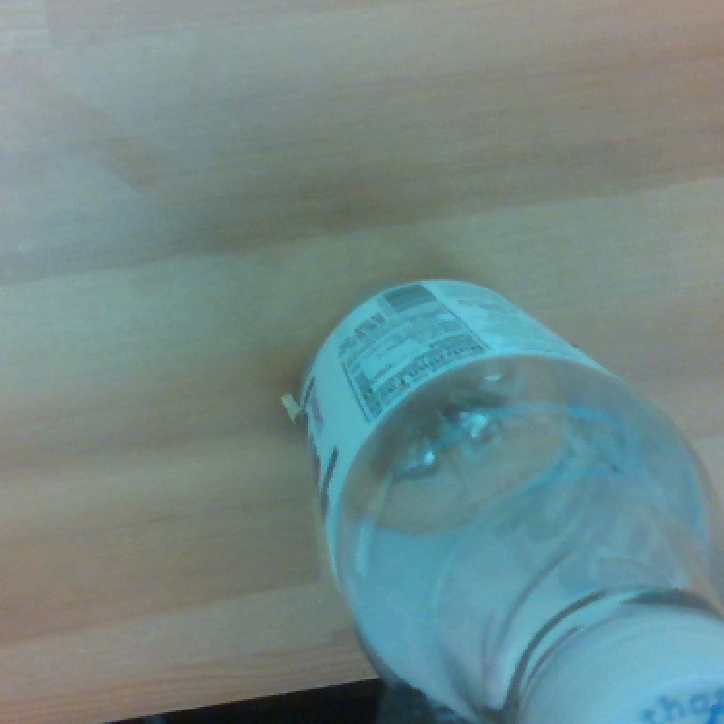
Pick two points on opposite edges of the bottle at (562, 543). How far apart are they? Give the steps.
Actual span ≈ 6.3 cm
Endpoints: (362, 639), (706, 475)
Span in the image = √((706 − 362)² + (639 − 475)²) = 381 px
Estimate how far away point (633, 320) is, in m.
0.32
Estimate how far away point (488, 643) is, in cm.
15.3
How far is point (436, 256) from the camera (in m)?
0.31
